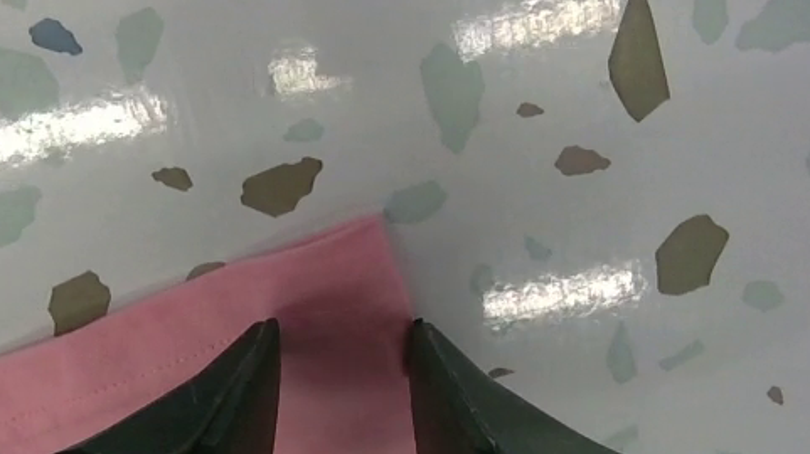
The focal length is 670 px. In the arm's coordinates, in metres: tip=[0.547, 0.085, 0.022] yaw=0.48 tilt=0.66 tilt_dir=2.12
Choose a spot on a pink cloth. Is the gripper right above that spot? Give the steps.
Pink cloth: at (135, 369)
Spot straight below the gripper: (343, 331)
Offset right in the picture: about -0.050 m
Offset up in the picture: about -0.010 m
Picture right, in the arm's axes = (cos(yaw), sin(yaw)) = (cos(0.48), sin(0.48)) = (0.887, 0.462)
Picture up, in the arm's axes = (-sin(yaw), cos(yaw)) = (-0.462, 0.887)
Move = offset right * picture right + offset up * picture up = -0.050 * (0.887, 0.462) + (-0.010) * (-0.462, 0.887) = (-0.040, -0.032) m
Target = tip + move = (0.547, 0.085) + (-0.040, -0.032) = (0.507, 0.053) m
Length of the move = sqrt((-0.040)^2 + (-0.032)^2) = 0.051 m
Lined up (within 0.02 m)? 0.051 >= 0.02, so no
